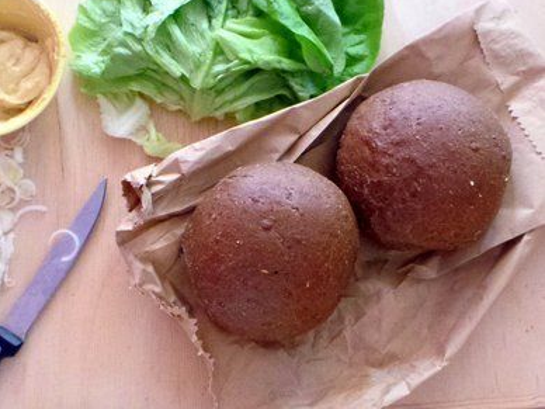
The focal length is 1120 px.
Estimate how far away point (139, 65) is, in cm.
69.9
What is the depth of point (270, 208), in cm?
62.9
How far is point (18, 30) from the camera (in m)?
0.718
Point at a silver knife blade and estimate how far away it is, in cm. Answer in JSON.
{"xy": [55, 266], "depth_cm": 69.2}
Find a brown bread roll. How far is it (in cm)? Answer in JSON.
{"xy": [271, 250], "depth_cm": 62.3}
